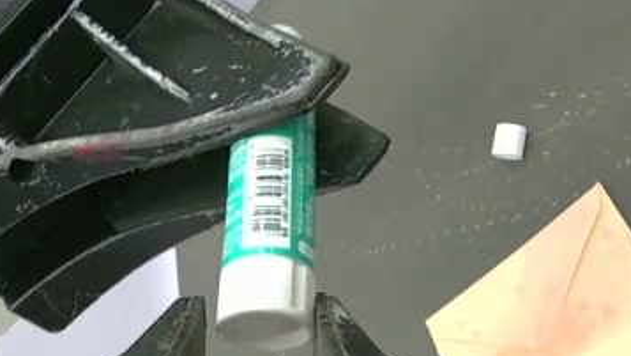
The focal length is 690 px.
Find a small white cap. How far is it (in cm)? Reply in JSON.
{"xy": [267, 294], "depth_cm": 13.3}
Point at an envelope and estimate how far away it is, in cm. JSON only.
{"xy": [573, 323], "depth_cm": 40.8}
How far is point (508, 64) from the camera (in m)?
0.490
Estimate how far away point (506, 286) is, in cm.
45.5
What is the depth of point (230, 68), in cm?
15.6
